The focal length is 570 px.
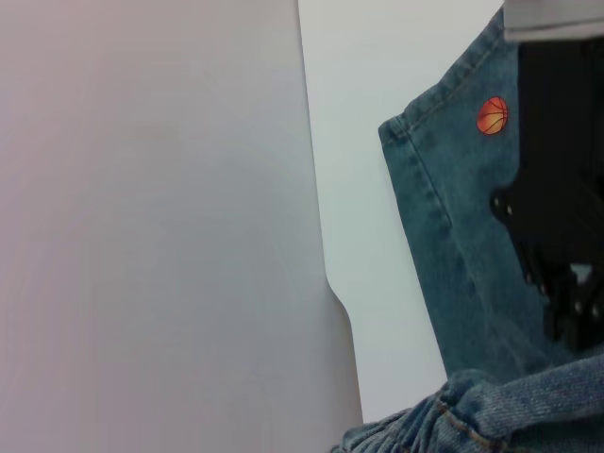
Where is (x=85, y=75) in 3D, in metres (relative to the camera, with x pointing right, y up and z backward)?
(-0.125, 0.092, -0.344)

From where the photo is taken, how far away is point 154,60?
377mm

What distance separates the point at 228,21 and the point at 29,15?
144mm

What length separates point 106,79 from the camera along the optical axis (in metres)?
0.351

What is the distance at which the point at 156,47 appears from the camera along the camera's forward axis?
380 millimetres

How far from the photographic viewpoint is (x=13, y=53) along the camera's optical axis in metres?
0.319

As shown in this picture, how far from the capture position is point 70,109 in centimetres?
33.4

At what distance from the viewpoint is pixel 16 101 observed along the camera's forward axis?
316 mm

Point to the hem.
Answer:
(408, 151)

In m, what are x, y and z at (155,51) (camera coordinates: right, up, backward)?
(-0.092, 0.117, -0.379)

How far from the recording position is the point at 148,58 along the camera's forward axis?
374 mm

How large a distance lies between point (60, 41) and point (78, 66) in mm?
17

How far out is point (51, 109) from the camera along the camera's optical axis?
0.327m
